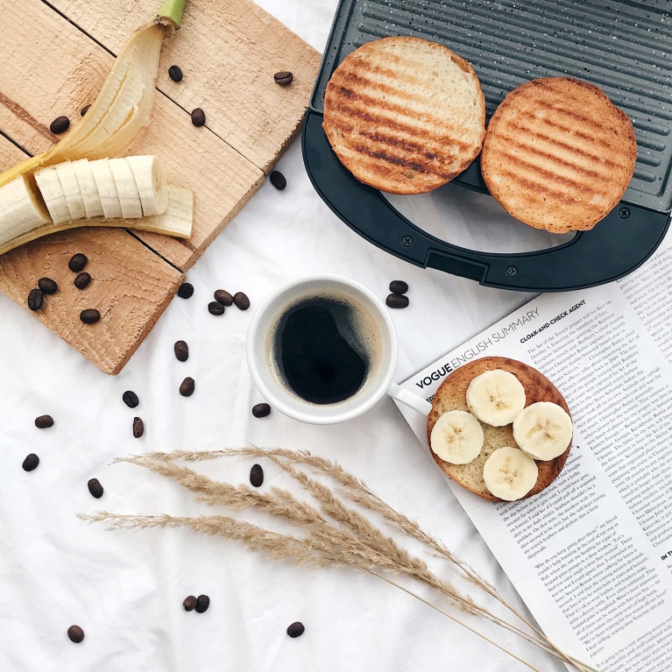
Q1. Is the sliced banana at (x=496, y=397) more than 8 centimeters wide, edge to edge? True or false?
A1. false

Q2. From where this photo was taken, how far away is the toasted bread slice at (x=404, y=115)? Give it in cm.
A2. 56.4

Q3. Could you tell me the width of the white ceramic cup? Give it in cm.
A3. 8.3

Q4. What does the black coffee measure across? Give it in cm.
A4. 6.1

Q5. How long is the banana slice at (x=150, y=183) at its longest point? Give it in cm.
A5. 3.4

